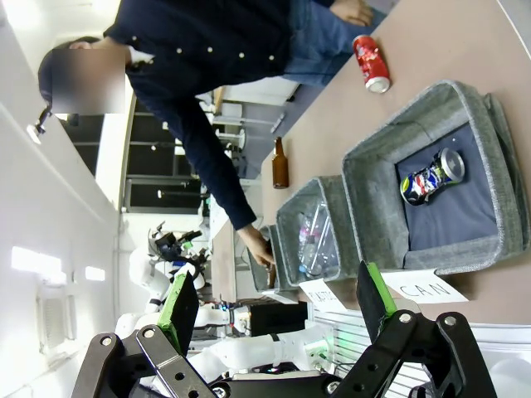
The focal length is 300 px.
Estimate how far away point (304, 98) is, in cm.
302.3
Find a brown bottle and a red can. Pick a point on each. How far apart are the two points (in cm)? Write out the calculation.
Brown bottle: pixel (280, 176), depth ~ 106.3 cm
Red can: pixel (373, 66), depth ~ 52.7 cm
Gap in the image plane ~ 23.5 cm
Depth gap = 106.3 - 52.7 = 53.6 cm
Total distance = sqrt(gap in the image plane**2 + depth gap**2) = sqrt(23.5**2 + 53.6**2) = 58.5 cm
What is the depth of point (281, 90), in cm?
330.7
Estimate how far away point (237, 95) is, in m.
3.512
